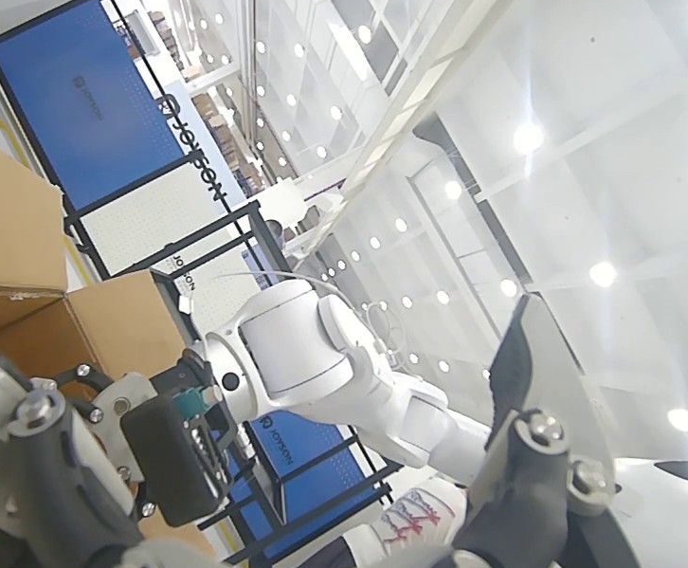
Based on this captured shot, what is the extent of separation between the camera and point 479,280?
20.836 feet

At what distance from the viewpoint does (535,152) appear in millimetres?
5187

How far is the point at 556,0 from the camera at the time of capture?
4.46 meters

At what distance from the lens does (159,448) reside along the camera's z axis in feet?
0.73

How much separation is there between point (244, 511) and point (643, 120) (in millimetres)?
4723

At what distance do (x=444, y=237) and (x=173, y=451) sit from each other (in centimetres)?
642.9

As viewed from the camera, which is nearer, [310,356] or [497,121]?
[310,356]

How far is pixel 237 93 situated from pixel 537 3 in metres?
3.63

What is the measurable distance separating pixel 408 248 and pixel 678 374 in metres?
3.53

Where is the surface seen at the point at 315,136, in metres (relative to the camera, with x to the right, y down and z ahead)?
(-0.406, -2.071, 6.342)

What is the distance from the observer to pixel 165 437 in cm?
22.3

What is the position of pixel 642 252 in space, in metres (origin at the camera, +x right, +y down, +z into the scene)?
(2.929, -0.308, 4.671)

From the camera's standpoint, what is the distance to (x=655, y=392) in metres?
4.99

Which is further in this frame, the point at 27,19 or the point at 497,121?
the point at 497,121

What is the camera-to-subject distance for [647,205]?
14.718 ft

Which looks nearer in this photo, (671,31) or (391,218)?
(671,31)

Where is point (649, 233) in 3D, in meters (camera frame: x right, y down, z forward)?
(2.938, -0.484, 4.566)

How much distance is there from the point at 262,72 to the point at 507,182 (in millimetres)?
3493

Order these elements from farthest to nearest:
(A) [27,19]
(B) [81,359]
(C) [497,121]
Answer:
(C) [497,121]
(A) [27,19]
(B) [81,359]

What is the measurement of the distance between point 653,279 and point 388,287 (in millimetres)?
3310

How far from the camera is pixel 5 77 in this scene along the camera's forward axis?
297.8 cm

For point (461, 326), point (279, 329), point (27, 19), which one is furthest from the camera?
point (461, 326)

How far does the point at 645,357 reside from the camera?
16.261 feet
